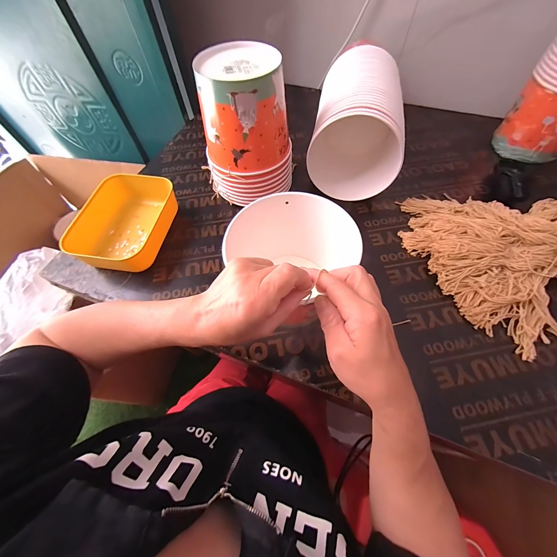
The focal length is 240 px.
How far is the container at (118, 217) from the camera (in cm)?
45.4
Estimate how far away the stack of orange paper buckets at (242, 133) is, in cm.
43.8
